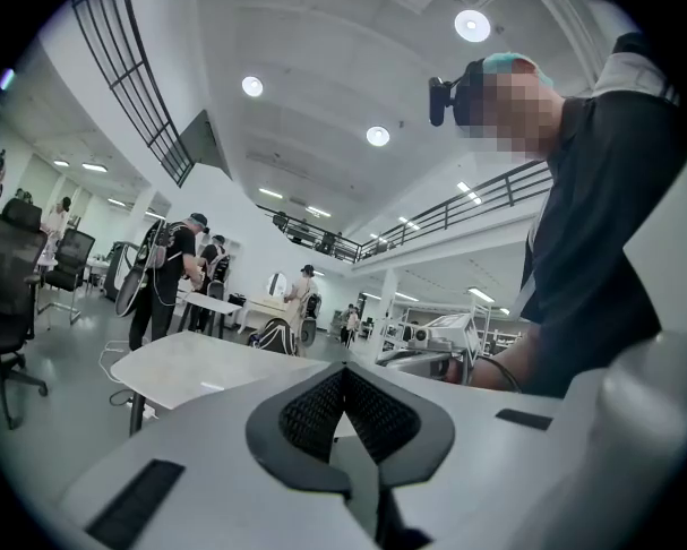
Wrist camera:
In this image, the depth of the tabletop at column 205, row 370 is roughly 1.6 feet.
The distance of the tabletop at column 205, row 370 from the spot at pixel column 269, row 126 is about 21.9 feet.
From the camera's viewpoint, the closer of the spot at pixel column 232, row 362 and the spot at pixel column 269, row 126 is the spot at pixel column 232, row 362.
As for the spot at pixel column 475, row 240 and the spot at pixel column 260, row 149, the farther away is the spot at pixel column 260, row 149.
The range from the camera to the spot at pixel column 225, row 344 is 2.7 feet.
